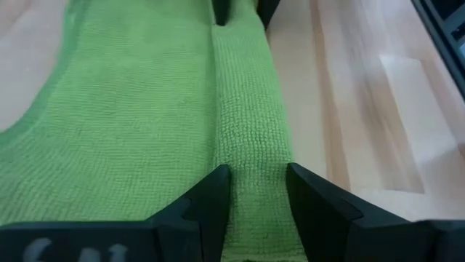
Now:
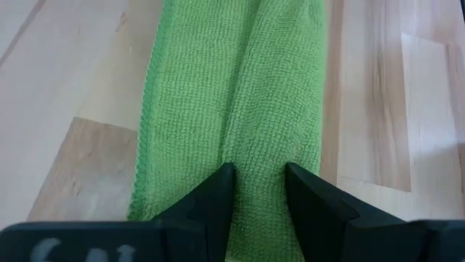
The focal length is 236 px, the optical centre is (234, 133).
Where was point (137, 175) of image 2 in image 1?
hidden
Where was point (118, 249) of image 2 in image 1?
on the gripper
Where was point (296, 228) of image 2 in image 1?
on the gripper
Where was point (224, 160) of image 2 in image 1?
moved
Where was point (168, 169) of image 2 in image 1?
hidden
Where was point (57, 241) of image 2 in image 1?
on the gripper
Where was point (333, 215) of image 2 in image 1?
on the gripper
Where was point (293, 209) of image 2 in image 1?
on the gripper
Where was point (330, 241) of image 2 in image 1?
on the gripper
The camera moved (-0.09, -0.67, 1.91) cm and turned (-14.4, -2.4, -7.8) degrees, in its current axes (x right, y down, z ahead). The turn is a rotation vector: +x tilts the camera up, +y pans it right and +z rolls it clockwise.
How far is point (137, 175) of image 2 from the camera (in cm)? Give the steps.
Same point in image 1: hidden, so can't triangulate
Depth by eye ≈ 9.9 cm
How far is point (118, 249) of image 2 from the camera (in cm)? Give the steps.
Same point in image 1: it moves with the camera, so can't triangulate
Depth by eye ≈ 3.6 cm
